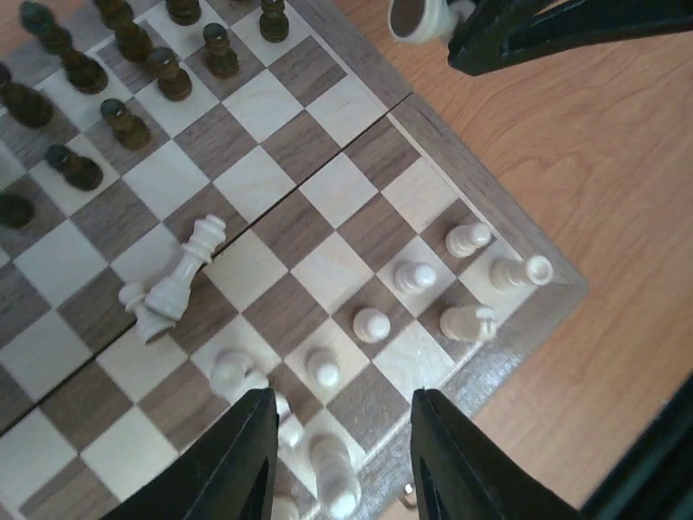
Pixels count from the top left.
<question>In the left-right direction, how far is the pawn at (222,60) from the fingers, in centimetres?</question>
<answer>That's 6.0 cm left.</answer>
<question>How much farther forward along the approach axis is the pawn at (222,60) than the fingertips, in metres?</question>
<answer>0.155 m.</answer>
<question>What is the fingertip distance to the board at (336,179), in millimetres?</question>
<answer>The board at (336,179) is 142 mm away.</answer>
